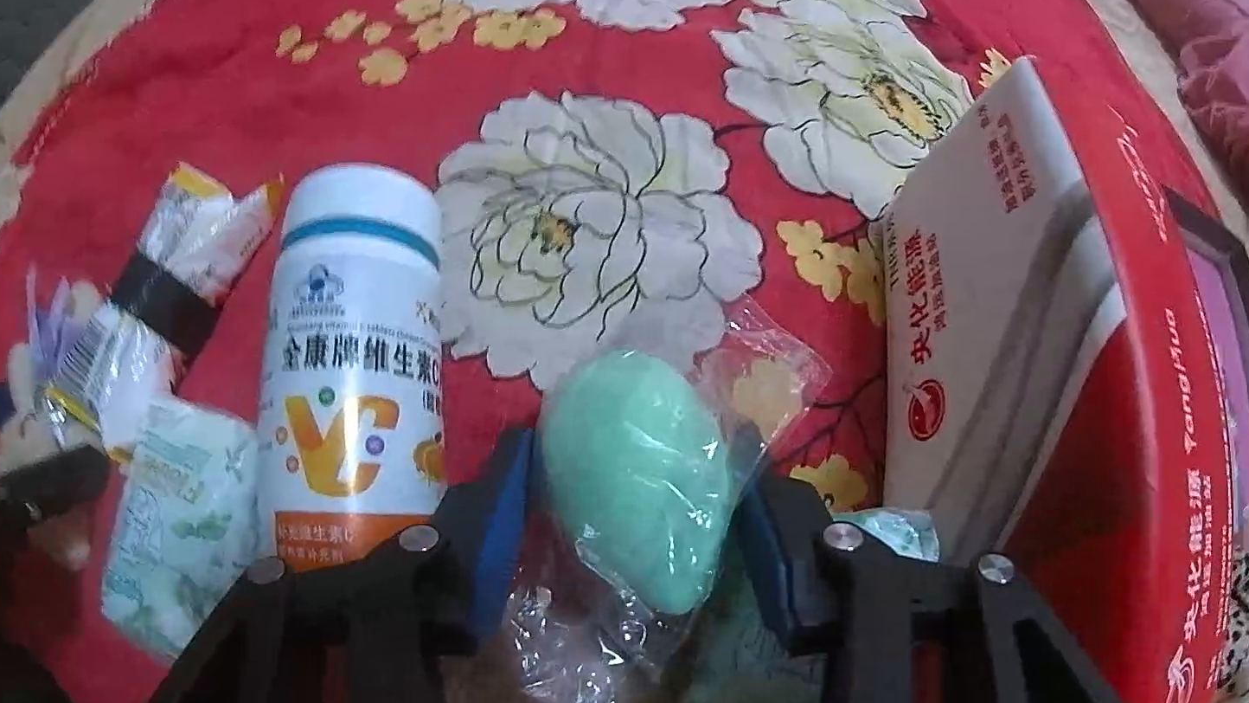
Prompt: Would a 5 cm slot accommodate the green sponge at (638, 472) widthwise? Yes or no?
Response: yes

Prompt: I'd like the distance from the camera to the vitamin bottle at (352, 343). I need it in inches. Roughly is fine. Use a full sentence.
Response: Seen from the camera, the vitamin bottle at (352, 343) lies at a depth of 4 in.

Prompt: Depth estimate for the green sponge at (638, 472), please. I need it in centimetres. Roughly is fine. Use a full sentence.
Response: In camera coordinates, the green sponge at (638, 472) has a depth of 9 cm.

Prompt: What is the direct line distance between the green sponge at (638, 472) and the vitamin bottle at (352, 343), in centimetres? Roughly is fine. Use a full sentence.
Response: In the real scene, the green sponge at (638, 472) and the vitamin bottle at (352, 343) are separated by 7 cm, point to point.

